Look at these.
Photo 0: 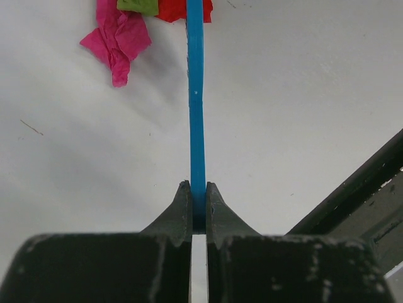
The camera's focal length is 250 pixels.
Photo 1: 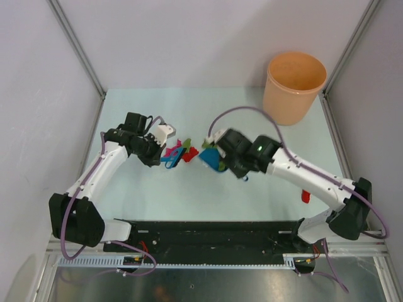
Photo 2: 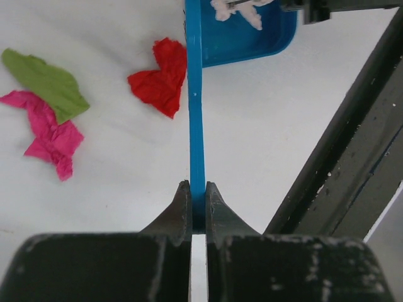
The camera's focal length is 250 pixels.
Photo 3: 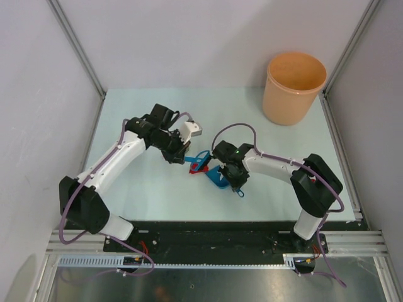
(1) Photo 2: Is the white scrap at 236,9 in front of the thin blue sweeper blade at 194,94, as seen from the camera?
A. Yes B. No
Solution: B.
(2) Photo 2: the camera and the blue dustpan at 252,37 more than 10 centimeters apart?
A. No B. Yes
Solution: B.
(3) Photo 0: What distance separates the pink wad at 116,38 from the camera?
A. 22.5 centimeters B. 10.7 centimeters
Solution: A.
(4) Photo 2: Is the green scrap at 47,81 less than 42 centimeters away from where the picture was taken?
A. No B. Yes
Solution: B.
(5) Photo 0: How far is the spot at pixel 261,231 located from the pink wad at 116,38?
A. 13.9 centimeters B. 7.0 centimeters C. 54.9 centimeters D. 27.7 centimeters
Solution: D.
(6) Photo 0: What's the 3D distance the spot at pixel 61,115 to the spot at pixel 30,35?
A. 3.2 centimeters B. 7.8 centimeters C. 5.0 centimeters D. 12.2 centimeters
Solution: B.
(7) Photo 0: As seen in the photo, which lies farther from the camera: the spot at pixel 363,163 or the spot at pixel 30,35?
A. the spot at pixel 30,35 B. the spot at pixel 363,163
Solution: B.
